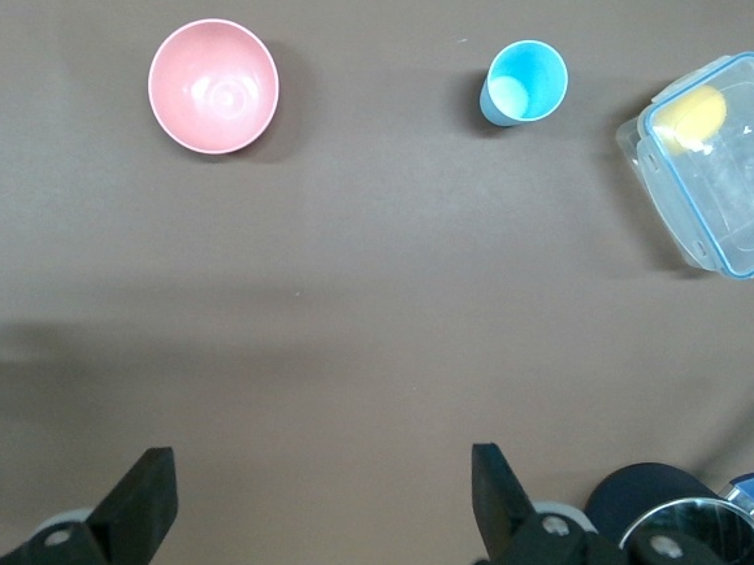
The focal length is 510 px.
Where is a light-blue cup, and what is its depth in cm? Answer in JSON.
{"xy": [525, 87], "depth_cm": 54.3}
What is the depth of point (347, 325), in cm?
58.3
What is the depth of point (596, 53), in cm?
54.9
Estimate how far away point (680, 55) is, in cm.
54.8
